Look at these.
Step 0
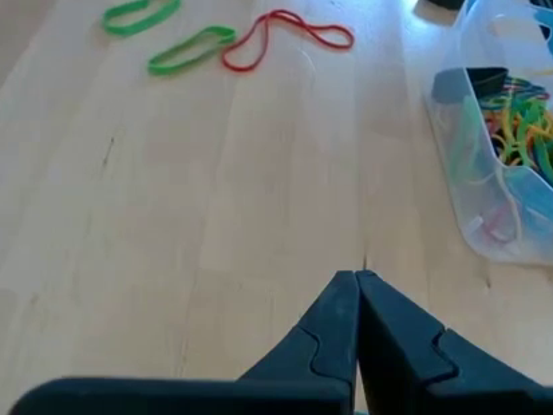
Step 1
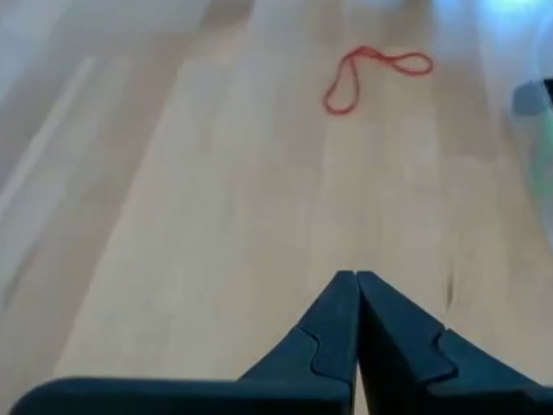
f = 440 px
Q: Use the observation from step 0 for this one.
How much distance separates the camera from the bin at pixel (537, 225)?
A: 10.1 inches.
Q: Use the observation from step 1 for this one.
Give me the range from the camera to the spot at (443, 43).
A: 16.8 inches.
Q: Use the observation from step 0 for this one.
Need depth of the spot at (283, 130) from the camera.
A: 12.2 inches.
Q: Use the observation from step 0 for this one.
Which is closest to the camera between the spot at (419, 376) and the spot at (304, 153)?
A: The spot at (419, 376).
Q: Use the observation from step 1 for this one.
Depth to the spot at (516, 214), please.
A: 12.4 inches.
